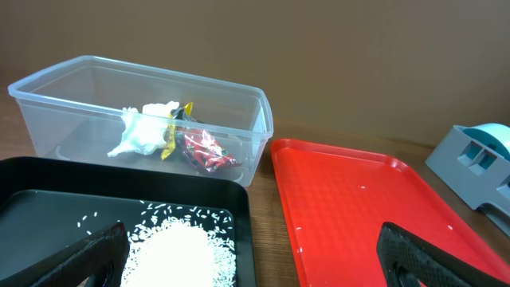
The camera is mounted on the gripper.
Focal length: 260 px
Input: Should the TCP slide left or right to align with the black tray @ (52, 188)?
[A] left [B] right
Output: A
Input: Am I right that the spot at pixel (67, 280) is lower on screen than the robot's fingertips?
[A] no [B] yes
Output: B
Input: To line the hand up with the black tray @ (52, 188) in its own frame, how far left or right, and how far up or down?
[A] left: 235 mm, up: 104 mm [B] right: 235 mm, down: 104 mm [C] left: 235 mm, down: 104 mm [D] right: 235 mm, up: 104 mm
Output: C
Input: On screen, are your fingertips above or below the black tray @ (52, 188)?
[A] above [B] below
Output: B
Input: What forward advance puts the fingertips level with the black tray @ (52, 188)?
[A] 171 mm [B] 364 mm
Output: A
